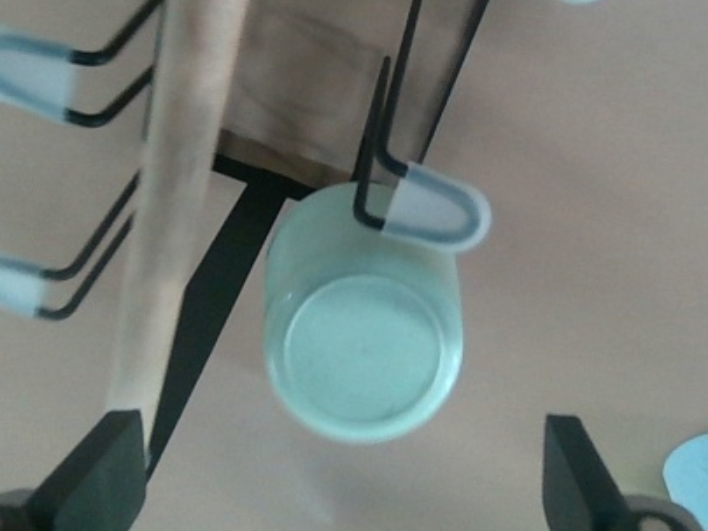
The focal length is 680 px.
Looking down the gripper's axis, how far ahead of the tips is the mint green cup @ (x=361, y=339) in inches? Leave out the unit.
1.5

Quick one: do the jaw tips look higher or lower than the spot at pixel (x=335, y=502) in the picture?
higher

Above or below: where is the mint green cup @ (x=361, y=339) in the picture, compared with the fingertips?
above

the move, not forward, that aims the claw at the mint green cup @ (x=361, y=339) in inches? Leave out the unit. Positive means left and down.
[+0.0, -0.4]

